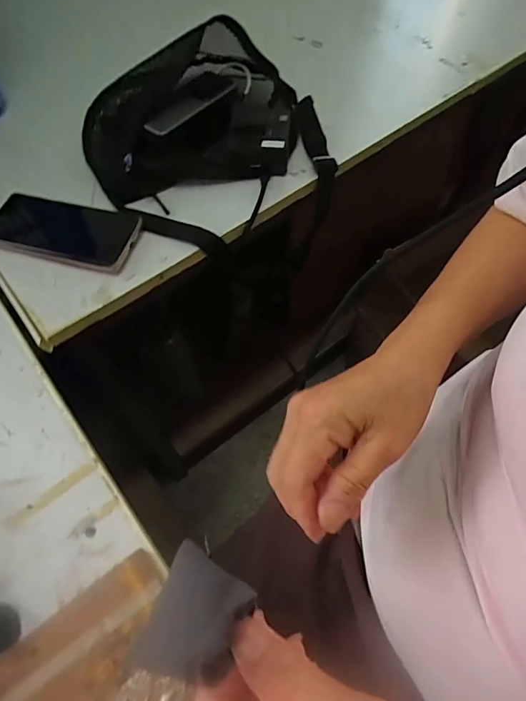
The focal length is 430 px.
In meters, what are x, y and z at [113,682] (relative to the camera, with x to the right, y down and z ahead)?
(-0.096, 0.214, 0.272)

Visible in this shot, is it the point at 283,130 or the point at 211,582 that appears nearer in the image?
the point at 211,582

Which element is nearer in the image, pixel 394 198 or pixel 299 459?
pixel 299 459

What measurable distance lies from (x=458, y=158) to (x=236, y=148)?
0.676 metres

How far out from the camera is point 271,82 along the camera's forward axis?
559 mm

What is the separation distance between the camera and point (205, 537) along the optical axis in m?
1.005

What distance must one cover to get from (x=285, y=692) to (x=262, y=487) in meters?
0.965

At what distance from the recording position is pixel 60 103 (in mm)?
575

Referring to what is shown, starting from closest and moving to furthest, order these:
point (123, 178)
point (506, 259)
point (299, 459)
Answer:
point (299, 459), point (506, 259), point (123, 178)

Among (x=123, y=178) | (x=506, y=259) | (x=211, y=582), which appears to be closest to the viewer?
(x=211, y=582)

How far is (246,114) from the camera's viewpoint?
1.617 ft

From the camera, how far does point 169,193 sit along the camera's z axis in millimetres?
486

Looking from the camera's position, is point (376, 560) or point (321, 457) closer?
point (321, 457)

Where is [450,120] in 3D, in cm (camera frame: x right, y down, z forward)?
(34.7, -42.6, 79.3)

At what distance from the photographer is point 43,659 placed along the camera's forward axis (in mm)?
278

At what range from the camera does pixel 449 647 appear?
24.3cm

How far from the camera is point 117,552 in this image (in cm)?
31.9

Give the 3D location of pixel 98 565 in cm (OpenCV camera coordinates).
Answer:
(-12.1, 16.0, 31.5)

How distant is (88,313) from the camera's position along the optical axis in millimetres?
422

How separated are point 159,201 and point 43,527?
346mm

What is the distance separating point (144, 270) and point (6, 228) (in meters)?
0.393

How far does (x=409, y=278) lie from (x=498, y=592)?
2.533 feet

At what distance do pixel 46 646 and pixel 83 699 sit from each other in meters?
0.042
